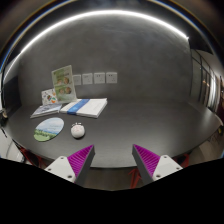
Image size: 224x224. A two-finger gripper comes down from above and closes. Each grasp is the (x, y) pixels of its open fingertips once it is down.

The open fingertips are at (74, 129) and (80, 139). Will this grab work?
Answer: Yes

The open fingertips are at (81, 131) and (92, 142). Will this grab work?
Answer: No

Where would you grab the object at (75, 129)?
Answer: [[69, 135], [86, 130]]

